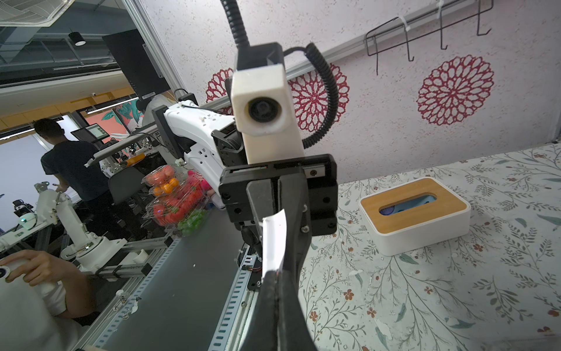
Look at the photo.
Prompt: How far is the wooden lid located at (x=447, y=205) displaced sideways from the gripper fingers? I need it in metres.
Response: right 0.334

Prompt: How far does the hand have to reach forward to get level with the wooden lid? I need it in metres. Leave out the unit.
Response: 0.262

